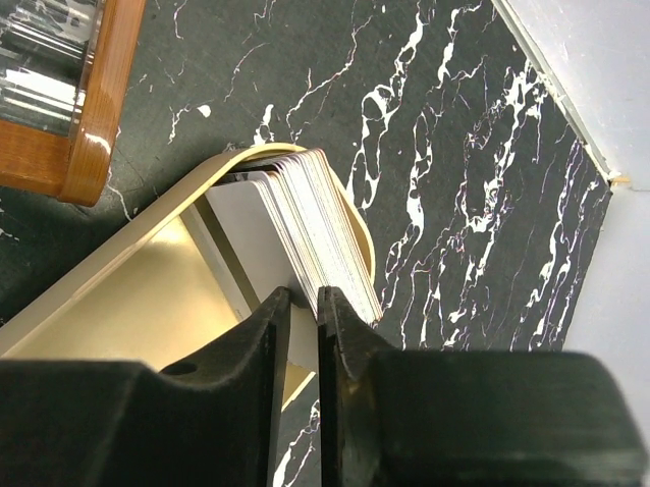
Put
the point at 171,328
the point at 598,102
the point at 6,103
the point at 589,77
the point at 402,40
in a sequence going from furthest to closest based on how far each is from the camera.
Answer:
1. the point at 598,102
2. the point at 589,77
3. the point at 402,40
4. the point at 171,328
5. the point at 6,103

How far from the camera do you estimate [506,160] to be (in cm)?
34.4

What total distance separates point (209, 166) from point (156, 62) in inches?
1.99

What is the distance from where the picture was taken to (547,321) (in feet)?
1.420

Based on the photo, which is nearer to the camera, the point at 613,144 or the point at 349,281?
the point at 349,281

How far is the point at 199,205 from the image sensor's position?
0.171m

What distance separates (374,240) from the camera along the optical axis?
10.33 inches

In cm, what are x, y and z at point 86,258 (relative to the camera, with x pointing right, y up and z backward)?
(-9.6, -0.6, -16.0)

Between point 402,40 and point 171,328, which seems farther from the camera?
point 402,40

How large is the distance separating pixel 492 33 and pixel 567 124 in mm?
154

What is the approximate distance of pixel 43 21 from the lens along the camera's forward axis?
145 millimetres

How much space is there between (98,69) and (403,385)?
14.1 cm

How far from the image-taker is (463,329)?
0.337m

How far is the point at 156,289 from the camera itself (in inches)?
7.09

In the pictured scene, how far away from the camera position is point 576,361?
0.034 meters

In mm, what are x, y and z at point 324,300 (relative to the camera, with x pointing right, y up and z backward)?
(0, -18, -124)

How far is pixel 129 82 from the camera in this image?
0.546ft

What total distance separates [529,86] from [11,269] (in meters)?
0.388

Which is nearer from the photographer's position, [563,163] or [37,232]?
[37,232]

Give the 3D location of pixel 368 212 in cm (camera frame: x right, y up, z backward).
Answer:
(2.8, 2.0, -25.6)

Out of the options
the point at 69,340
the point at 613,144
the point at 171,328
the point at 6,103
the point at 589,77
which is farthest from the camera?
the point at 613,144

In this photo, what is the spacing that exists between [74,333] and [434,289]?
0.236 meters

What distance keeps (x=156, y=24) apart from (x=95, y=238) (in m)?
0.094
